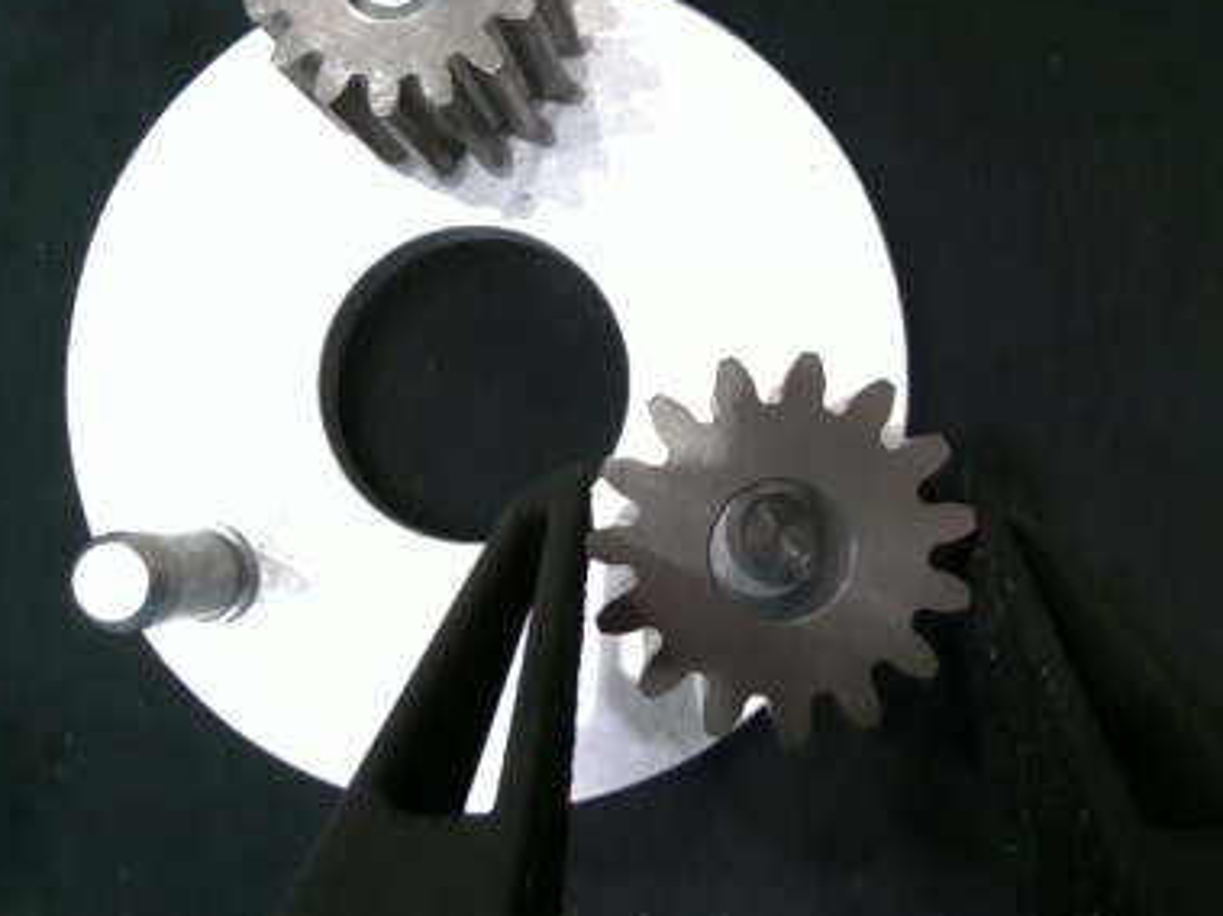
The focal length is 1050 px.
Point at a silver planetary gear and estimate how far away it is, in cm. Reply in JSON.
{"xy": [427, 43], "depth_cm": 13.8}
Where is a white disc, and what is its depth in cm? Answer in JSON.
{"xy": [692, 195], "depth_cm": 16.3}
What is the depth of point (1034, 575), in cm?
10.2
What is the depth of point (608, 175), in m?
0.164
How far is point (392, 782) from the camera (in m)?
0.079
